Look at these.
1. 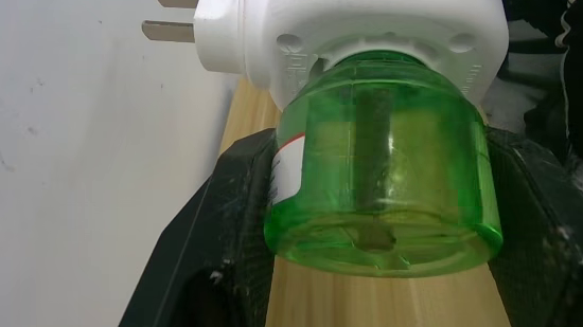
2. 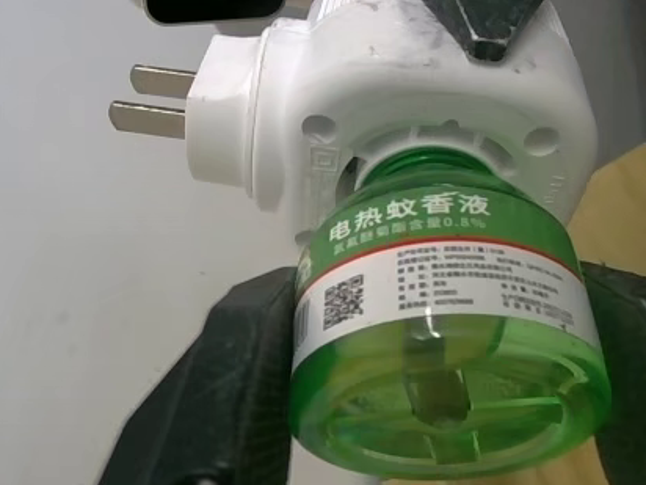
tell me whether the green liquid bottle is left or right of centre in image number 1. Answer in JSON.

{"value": "right"}

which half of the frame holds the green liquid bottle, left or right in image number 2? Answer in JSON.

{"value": "right"}

